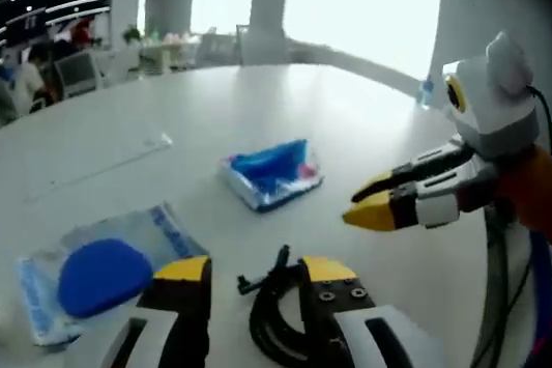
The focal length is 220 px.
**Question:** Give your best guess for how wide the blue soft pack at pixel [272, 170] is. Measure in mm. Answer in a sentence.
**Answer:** The span of the blue soft pack at pixel [272, 170] from edge to edge is 77 mm.

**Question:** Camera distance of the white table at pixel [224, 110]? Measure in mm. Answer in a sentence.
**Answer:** The white table at pixel [224, 110] lies at roughly 531 mm from the camera.

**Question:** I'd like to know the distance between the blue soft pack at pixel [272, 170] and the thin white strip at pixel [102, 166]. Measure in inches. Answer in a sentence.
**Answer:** The distance separating the blue soft pack at pixel [272, 170] and the thin white strip at pixel [102, 166] is roughly 11.1 in.

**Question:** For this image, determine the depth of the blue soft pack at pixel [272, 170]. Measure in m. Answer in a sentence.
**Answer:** The distance from the camera to the blue soft pack at pixel [272, 170] is 0.304 m.

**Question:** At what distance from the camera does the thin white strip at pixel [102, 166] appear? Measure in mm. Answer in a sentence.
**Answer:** The camera sees the thin white strip at pixel [102, 166] at a depth of 306 mm.

